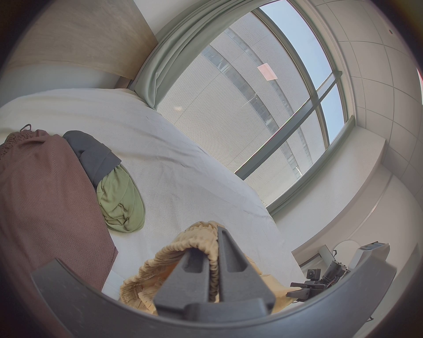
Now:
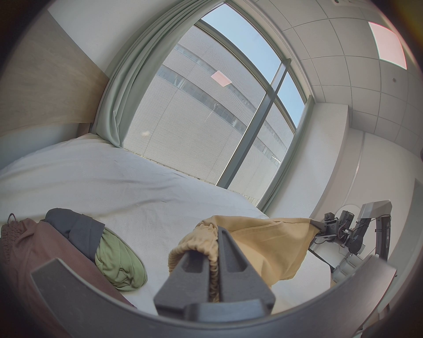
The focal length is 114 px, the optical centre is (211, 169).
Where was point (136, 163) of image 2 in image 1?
[165, 126]
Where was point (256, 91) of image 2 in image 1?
[299, 95]
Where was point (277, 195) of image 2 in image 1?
[289, 204]
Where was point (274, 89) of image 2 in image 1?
[319, 96]
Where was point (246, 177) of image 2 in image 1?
[265, 175]
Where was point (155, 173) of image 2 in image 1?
[181, 140]
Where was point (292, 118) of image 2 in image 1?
[328, 133]
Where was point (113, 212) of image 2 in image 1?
[133, 155]
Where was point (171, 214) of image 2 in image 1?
[186, 179]
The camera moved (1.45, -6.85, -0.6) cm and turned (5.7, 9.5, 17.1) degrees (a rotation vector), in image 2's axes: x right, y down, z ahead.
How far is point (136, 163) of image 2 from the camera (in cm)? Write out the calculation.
Same point in image 1: (165, 126)
Lens distortion: too large to triangulate
Estimated depth: about 73.0 cm
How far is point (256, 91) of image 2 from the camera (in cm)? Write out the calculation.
Same point in image 1: (299, 95)
Lens distortion: too large to triangulate
Estimated depth: about 141.8 cm
